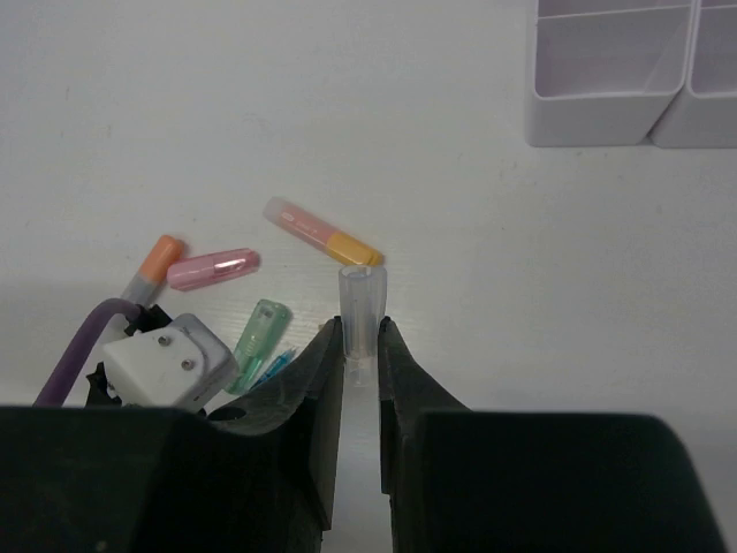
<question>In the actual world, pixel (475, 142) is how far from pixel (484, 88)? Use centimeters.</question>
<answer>5.3 cm.</answer>
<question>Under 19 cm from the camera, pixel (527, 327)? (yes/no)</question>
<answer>No.</answer>
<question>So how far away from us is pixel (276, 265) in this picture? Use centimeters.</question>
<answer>40.3 cm.</answer>
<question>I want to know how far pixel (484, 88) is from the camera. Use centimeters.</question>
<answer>39.7 cm.</answer>
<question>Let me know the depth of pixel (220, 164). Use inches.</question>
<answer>17.4 in.</answer>
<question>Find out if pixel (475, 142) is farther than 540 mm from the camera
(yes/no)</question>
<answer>No.</answer>
